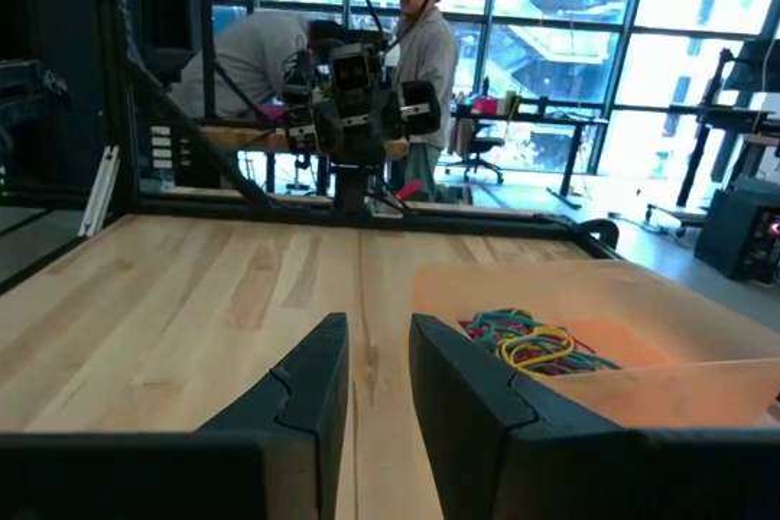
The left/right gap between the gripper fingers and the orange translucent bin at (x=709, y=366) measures 9.2 inches to the right.
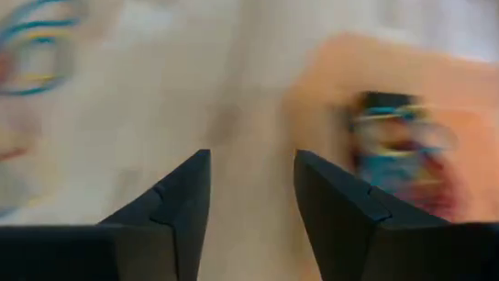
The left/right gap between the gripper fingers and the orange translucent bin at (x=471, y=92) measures 8.0 inches to the right.
